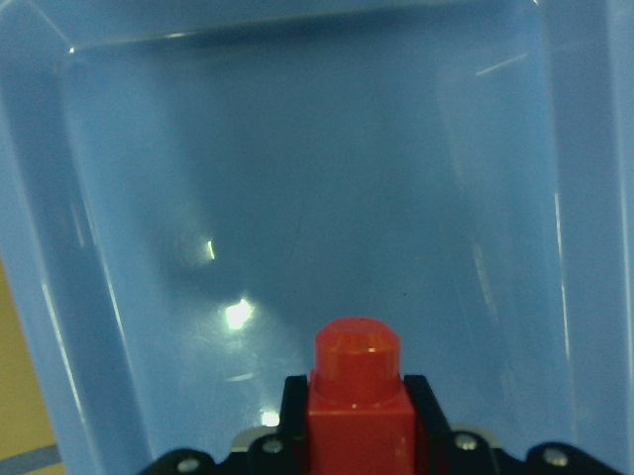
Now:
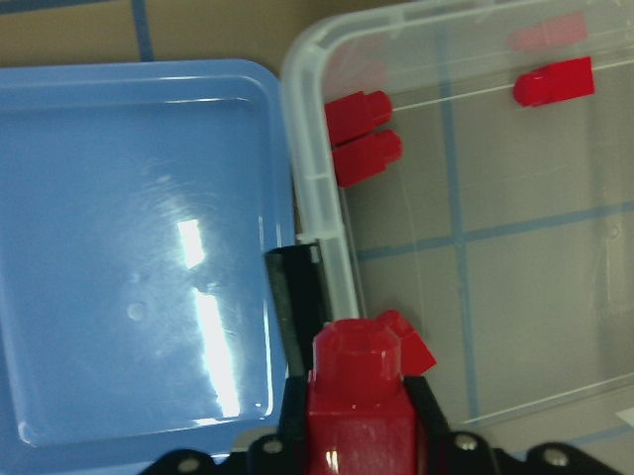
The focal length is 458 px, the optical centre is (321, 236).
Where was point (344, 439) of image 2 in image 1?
moved
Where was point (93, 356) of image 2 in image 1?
hidden
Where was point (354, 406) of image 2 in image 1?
moved
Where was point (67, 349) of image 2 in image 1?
hidden
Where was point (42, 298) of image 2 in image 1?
hidden
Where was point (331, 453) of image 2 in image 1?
moved
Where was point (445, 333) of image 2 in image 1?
out of view
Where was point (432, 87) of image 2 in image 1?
out of view
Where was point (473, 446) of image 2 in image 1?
on the gripper
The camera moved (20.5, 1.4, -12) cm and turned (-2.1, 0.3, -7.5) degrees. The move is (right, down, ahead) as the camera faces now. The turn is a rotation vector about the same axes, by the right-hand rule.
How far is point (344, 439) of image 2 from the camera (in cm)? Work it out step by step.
Same point in image 1: it moved, so can't triangulate
Depth ≈ 13.4 cm
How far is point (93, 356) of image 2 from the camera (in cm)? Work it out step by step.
Same point in image 1: hidden, so can't triangulate
Depth ≈ 37.6 cm
